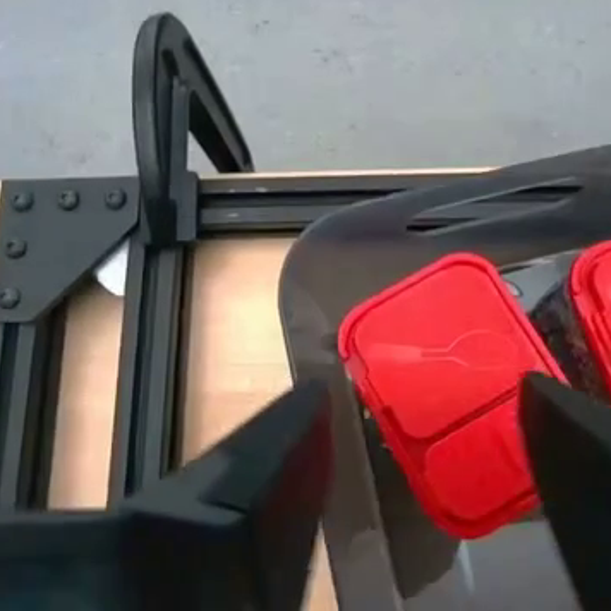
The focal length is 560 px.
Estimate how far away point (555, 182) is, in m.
0.177
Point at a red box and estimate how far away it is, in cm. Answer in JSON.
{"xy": [440, 342], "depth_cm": 13.6}
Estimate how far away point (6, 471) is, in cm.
20.8
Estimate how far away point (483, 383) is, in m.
0.133
